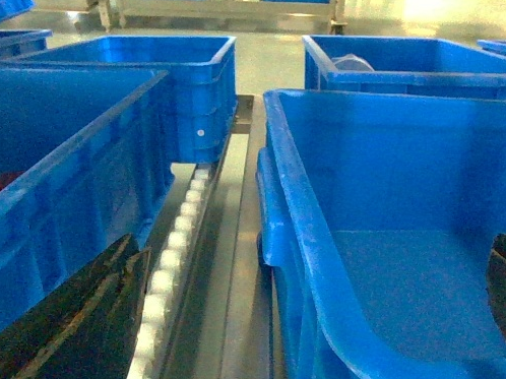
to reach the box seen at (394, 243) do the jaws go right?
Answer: yes
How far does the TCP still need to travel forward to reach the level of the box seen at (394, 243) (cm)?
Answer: roughly 26.9 cm
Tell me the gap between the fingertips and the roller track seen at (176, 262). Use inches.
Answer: roughly 15.5 in
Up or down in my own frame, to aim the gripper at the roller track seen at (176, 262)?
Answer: down
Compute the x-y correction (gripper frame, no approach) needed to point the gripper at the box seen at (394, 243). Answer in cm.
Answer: right 11.8 cm; down 24.1 cm
